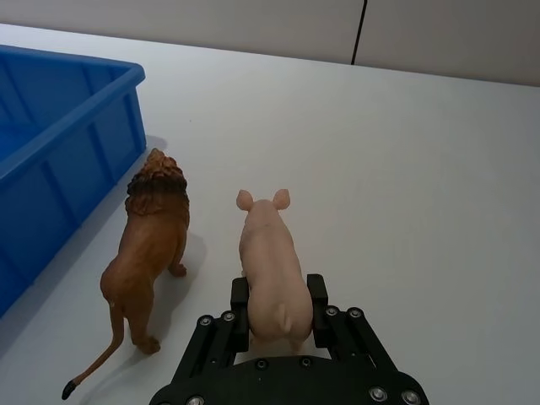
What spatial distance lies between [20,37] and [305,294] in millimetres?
595

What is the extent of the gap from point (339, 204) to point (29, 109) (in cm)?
29.4

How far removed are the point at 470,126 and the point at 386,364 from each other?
13.49 inches

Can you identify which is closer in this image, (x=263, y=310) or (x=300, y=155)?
(x=263, y=310)

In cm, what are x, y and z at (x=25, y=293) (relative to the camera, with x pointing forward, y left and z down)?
(19.1, 14.1, 5.2)

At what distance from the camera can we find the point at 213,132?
33.2cm

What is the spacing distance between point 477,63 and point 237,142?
380mm

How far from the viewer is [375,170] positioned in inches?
11.72

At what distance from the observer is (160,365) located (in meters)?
0.167

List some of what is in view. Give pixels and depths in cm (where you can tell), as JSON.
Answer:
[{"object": "pig", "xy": [268, 254], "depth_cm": 16.4}, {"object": "lion", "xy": [156, 245], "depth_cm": 16.4}, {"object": "box", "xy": [77, 101]}]

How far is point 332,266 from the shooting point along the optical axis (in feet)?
0.717

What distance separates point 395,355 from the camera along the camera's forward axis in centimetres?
17.6

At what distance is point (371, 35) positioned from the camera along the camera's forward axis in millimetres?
465

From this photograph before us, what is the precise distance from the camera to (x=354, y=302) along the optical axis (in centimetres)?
19.9

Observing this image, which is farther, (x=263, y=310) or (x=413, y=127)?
(x=413, y=127)

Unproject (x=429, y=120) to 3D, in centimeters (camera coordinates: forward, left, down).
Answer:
(37.3, -18.2, -9.4)

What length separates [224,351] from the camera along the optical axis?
0.418ft

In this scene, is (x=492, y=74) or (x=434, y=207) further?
(x=492, y=74)
